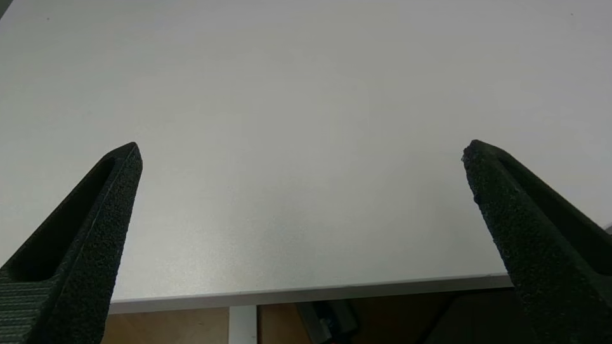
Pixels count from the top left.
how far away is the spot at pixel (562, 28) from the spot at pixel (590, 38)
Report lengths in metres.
0.019m
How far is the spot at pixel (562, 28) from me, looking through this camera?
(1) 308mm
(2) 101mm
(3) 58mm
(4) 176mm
1
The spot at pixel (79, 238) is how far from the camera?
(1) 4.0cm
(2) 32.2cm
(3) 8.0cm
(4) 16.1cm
3
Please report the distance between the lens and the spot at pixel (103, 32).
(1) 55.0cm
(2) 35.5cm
2
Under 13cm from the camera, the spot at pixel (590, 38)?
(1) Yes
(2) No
2
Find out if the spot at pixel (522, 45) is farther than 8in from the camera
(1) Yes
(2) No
1
